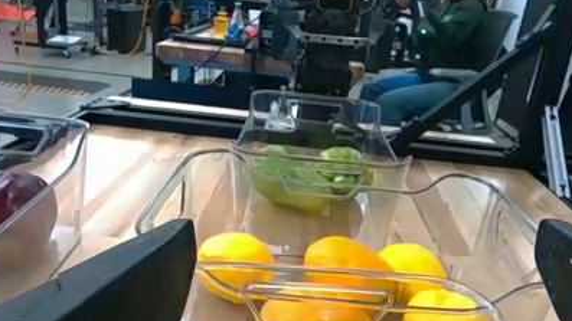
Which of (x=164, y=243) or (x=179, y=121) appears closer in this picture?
(x=164, y=243)

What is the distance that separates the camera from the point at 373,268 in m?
0.362

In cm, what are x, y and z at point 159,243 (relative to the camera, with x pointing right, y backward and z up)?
(-2.4, -9.3, -1.6)

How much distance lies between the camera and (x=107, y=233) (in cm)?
46.3

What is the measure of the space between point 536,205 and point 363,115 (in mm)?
269

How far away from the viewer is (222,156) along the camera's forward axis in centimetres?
67.8

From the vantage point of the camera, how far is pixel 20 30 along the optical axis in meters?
5.475

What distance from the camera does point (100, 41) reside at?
222.02 inches

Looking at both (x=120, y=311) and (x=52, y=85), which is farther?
(x=52, y=85)

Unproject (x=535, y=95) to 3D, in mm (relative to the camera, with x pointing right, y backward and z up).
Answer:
(400, -713, 104)

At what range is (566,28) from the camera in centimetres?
67.2

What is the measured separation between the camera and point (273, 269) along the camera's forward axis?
0.344 m

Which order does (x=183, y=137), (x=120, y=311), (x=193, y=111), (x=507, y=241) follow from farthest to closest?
(x=193, y=111), (x=183, y=137), (x=507, y=241), (x=120, y=311)

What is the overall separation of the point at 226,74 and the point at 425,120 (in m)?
1.149

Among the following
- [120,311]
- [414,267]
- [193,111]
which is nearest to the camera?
[120,311]

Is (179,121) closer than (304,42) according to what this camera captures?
No

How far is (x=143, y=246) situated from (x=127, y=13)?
5.918 meters

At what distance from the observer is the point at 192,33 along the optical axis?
1.983 meters

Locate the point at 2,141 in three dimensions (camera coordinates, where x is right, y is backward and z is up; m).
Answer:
(-0.371, -0.645, 0.025)

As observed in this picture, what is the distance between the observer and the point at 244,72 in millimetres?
1771

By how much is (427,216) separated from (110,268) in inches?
19.96

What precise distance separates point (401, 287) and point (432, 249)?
0.147m

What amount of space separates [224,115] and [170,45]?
105.5 cm
